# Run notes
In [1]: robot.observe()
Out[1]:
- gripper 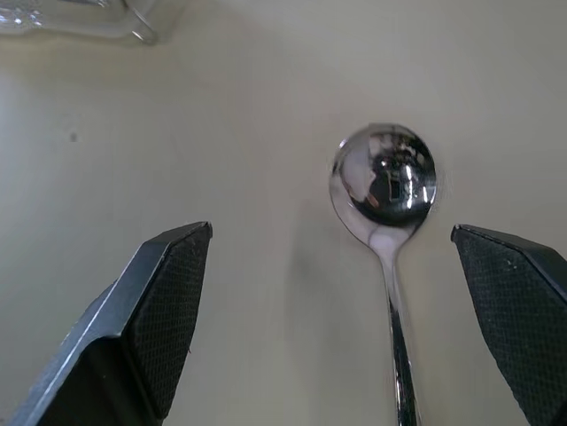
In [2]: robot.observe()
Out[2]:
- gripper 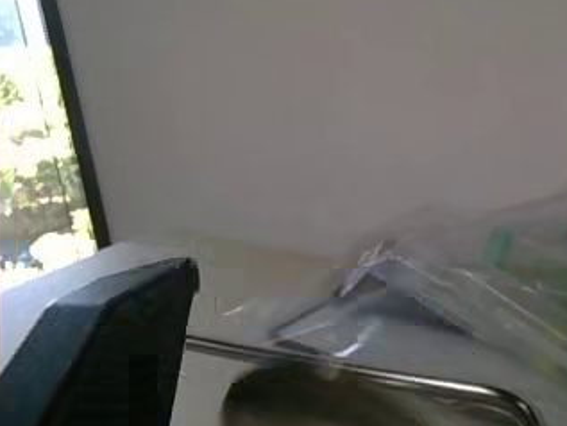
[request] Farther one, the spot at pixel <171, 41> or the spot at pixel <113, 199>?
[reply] the spot at pixel <113, 199>
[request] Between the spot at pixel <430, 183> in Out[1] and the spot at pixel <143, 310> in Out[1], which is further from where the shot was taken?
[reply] the spot at pixel <430, 183> in Out[1]
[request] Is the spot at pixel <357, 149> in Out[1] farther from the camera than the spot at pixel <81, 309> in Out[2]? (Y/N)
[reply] Y
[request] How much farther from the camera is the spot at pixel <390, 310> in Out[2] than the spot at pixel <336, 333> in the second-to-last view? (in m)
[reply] 0.378 m
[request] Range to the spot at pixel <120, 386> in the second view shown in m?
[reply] 0.075 m
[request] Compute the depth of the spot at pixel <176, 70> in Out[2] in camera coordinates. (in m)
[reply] 0.830 m
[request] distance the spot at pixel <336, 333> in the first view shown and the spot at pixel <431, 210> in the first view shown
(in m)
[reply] 0.065 m
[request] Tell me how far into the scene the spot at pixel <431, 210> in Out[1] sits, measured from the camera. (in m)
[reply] 0.148 m
